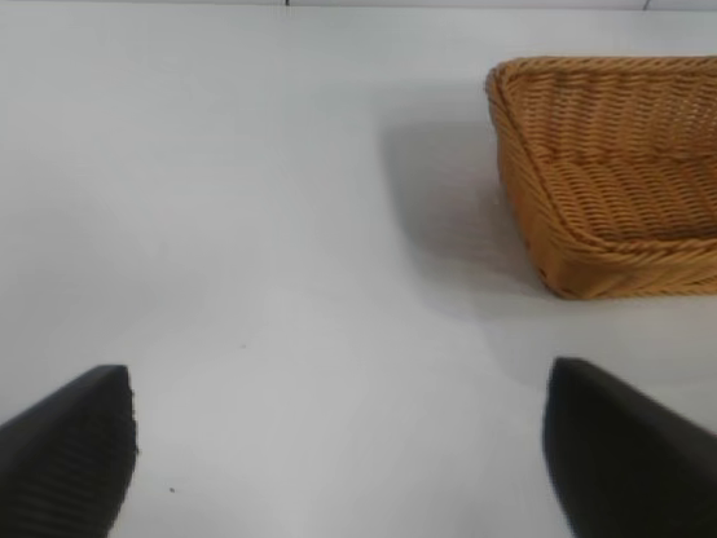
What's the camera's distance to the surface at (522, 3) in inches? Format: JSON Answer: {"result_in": 28.1}
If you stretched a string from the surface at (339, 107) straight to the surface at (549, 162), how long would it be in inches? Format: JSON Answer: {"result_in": 7.2}
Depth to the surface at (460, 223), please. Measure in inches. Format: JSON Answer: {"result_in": 19.8}
